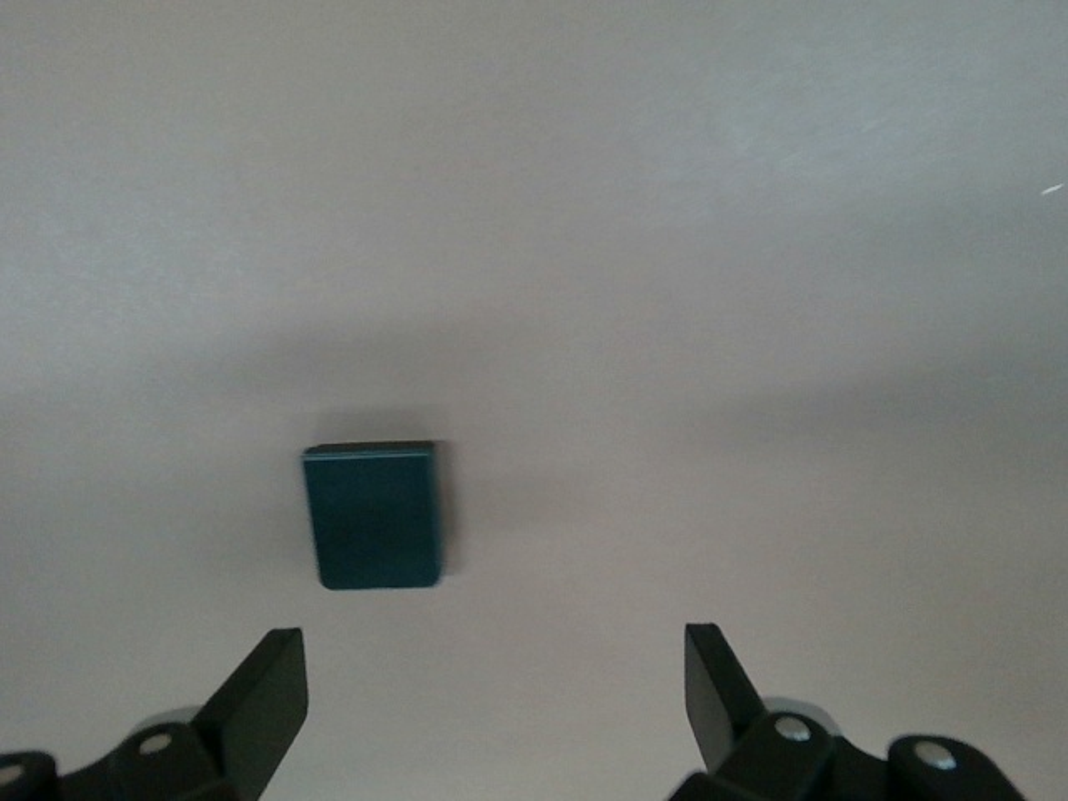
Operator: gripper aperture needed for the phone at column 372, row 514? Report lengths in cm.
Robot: 7.8 cm
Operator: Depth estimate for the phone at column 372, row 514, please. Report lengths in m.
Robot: 0.351 m
